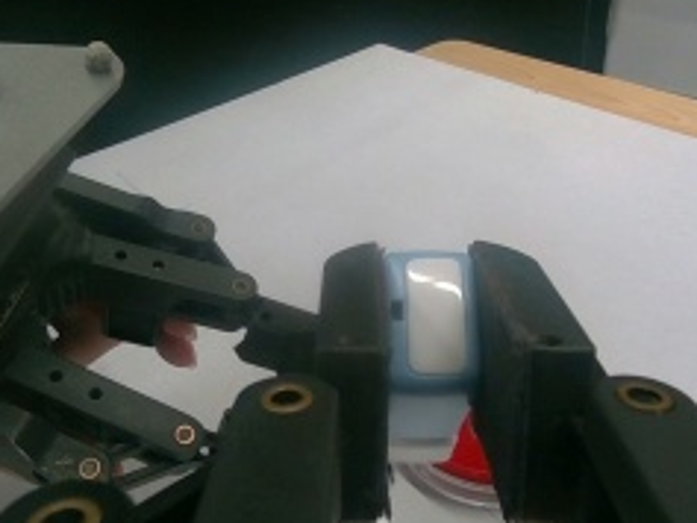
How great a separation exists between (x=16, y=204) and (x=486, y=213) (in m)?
0.28

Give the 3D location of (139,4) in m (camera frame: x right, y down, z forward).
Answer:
(-0.244, -0.302, 0.754)

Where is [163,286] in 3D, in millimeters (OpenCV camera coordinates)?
(-50, 7, 175)

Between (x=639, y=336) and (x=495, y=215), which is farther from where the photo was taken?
(x=495, y=215)

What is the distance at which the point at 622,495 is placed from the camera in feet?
0.20

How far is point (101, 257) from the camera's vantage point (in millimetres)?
171

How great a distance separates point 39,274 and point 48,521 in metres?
0.11

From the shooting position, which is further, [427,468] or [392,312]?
[427,468]

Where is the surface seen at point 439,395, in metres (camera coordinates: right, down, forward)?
(0.013, 0.019, 0.090)

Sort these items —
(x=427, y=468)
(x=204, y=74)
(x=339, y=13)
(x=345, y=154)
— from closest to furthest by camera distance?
(x=427, y=468) → (x=345, y=154) → (x=204, y=74) → (x=339, y=13)

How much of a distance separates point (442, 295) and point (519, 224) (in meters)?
0.28

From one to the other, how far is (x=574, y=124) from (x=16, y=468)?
0.41 m

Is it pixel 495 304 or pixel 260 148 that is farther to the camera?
pixel 260 148

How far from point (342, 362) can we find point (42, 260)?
11.3 centimetres

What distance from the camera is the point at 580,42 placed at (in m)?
1.46

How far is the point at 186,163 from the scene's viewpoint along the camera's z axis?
477 mm

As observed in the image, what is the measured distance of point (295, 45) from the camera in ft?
2.98

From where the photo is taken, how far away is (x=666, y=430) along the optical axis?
6.3 centimetres

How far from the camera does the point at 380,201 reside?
1.318 feet

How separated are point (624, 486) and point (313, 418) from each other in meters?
0.03

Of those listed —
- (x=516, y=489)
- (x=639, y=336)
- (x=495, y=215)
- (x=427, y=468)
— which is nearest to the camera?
(x=516, y=489)

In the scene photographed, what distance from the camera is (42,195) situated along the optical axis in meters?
0.14

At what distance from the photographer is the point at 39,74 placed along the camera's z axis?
5.04 inches
